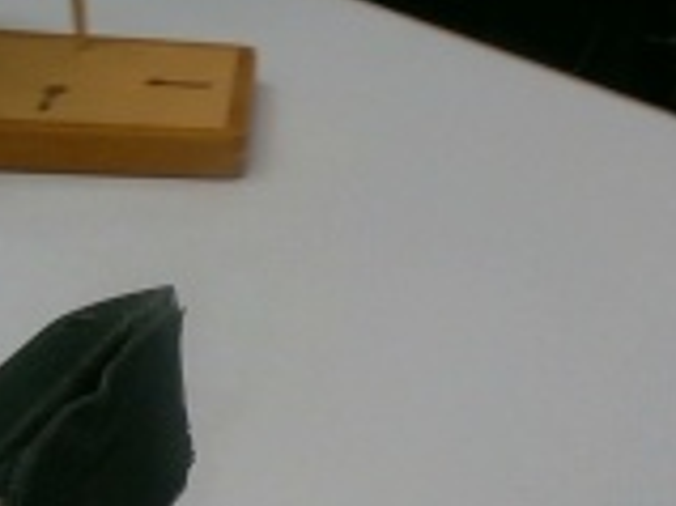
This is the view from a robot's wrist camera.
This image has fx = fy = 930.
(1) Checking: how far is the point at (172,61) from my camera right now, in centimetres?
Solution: 47.8 centimetres.
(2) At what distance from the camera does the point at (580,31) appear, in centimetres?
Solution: 185.2 centimetres.
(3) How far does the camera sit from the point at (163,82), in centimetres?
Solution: 45.1 centimetres.
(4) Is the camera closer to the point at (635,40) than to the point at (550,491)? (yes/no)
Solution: No.
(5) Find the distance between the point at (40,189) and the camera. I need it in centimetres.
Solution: 39.6 centimetres.
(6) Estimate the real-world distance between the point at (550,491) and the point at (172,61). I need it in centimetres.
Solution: 31.0 centimetres.
